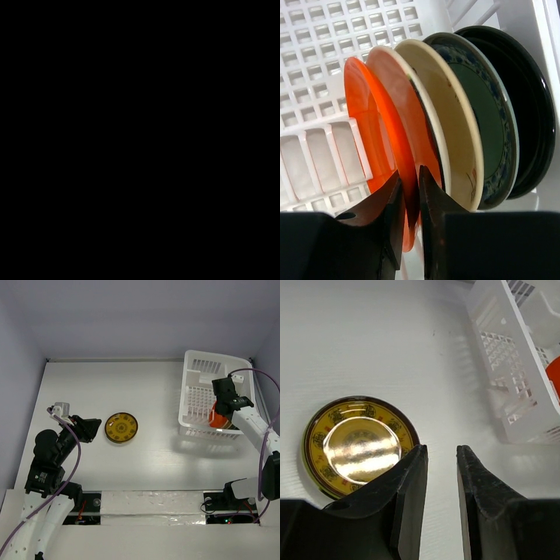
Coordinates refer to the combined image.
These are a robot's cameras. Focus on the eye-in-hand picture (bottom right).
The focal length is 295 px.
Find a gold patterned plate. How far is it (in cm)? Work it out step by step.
Position in the image: (360, 447)
Edges: (306, 469), (399, 410)
Size in pixels = sqrt((399 - 306)^2 + (469 - 410)^2) = 110 px
True size ≈ 14.5 cm
Depth = focal length * true size / size in pixels = 295 * 14.5 / 110 = 38.9 cm
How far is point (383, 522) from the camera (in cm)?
6.1
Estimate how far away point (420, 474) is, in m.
0.121
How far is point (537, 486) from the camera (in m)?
0.532
